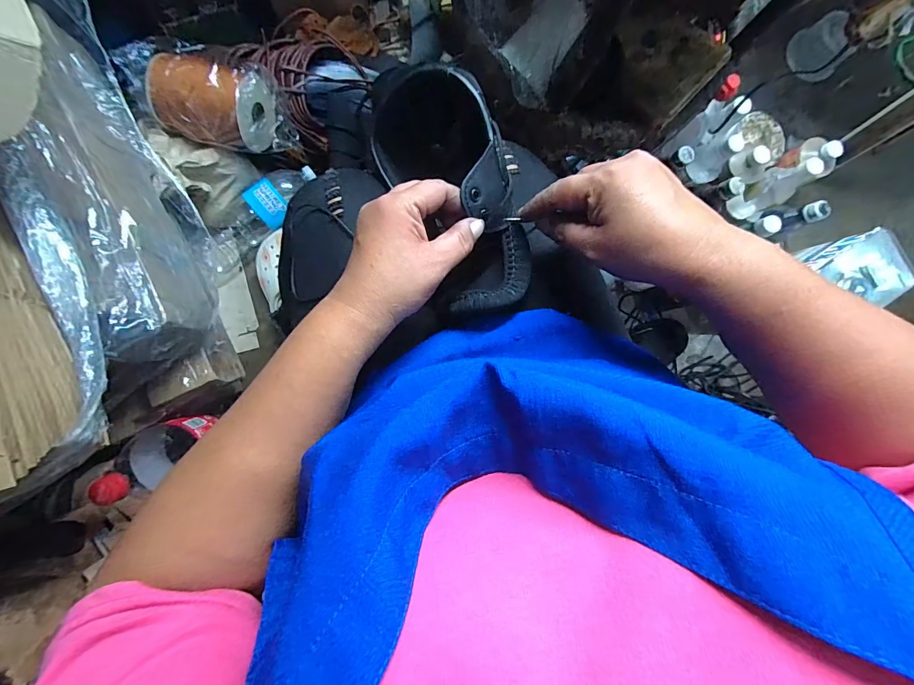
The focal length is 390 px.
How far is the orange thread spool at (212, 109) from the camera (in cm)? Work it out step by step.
Edges: (145, 86), (279, 118)
True size parallel to the image plane ≈ 21.2 cm
Size in pixels = √((279 - 145)² + (118 - 86)²) = 138 px
Depth = focal length · true size / size in pixels = 390 · 21.2 / 138 = 59.9 cm
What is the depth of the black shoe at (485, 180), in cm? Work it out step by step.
Edges: (401, 71), (512, 306)
True size parallel to the image plane ≈ 21.3 cm
Size in pixels = √((512 - 401)² + (306 - 71)²) = 260 px
Depth = focal length · true size / size in pixels = 390 · 21.3 / 260 = 31.9 cm
